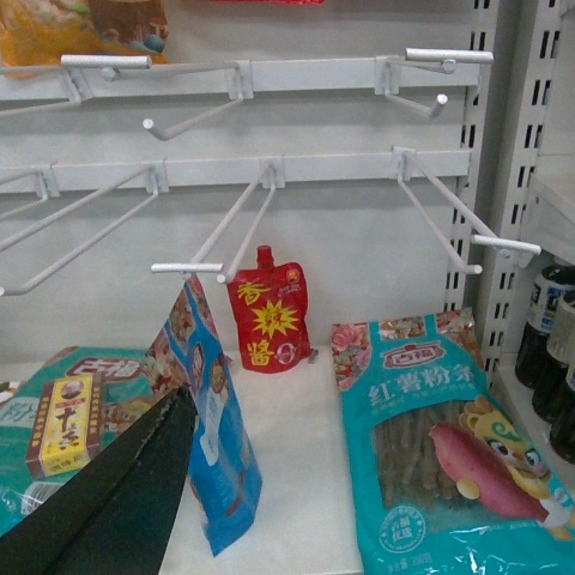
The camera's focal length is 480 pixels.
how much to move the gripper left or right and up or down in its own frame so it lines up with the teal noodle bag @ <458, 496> 9.2 cm right / 29.2 cm down.
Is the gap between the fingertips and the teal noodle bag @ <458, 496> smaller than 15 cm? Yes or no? No.
